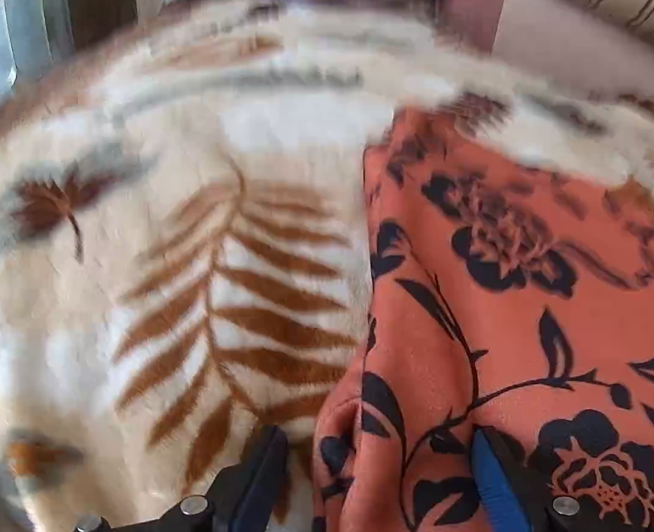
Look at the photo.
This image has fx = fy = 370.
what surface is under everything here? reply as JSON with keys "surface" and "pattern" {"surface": "soft fleecy blanket", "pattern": "leaves"}
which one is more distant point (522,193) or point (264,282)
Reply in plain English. Between point (522,193) and point (264,282), the more distant from the lens is point (522,193).
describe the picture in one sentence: A piece of orange-red fabric with a dark floral print lies on a cream fleecy blanket with brown leaves, with two gripper fingers at the bottom edge.
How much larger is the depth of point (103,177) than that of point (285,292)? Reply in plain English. Relative to the camera, point (103,177) is deeper than point (285,292) by 5.4 centimetres.
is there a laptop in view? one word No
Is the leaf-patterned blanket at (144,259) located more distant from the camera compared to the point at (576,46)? No.
